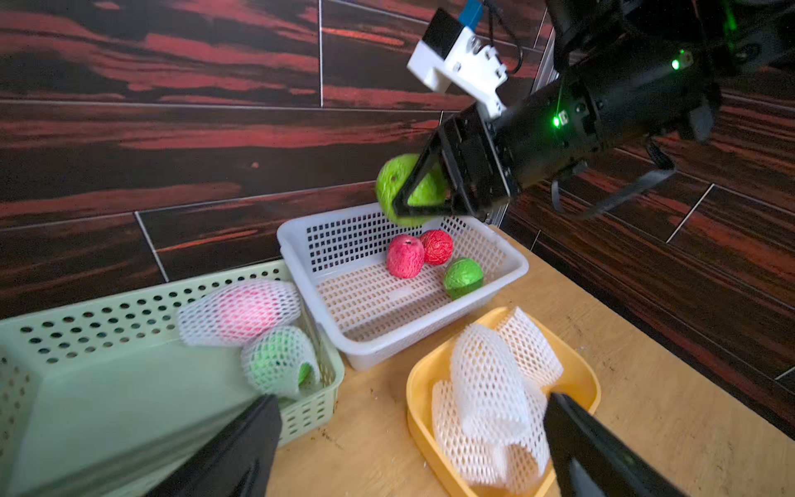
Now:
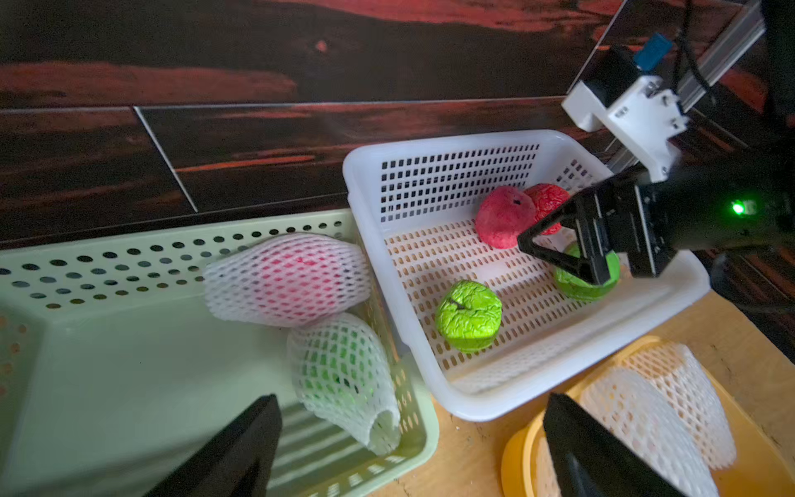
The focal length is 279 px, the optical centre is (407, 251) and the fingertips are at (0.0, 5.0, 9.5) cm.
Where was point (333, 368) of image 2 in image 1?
[274, 358]
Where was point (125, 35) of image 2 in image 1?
[129, 173]
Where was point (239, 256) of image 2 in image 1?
[203, 298]
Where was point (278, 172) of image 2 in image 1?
[232, 244]
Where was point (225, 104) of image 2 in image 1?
[196, 203]
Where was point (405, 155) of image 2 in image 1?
[322, 221]
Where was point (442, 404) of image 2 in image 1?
[342, 349]
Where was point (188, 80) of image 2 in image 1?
[172, 192]
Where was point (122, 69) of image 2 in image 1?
[132, 191]
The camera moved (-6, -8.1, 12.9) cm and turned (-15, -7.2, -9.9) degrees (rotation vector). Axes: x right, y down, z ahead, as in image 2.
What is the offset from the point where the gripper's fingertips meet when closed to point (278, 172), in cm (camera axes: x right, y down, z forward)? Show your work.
Same point in image 1: (232, 244)
Lens distortion: small, but non-square pixels can throw off triangulation
Depth ≈ 27.8 cm
Right of the camera ≈ -12.9 cm
Down from the camera ≈ -7.4 cm
From the fingertips = (right, down, depth) − fingertips = (-12.9, -7.4, 27.8) − (0.0, 5.0, 9.5) = (-12.9, -12.4, 18.3) cm
Between the fingers? no
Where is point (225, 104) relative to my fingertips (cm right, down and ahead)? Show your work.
Same point in image 1: (196, 203)
Lens distortion: small, but non-square pixels can throw off triangulation
Depth ≈ 21.2 cm
Right of the camera ≈ -13.8 cm
Down from the camera ≈ -10.5 cm
From the fingertips = (right, down, depth) − fingertips = (-13.8, -10.5, 21.2) − (0.0, 5.0, 9.5) = (-13.8, -15.5, 11.7) cm
Between the fingers? no
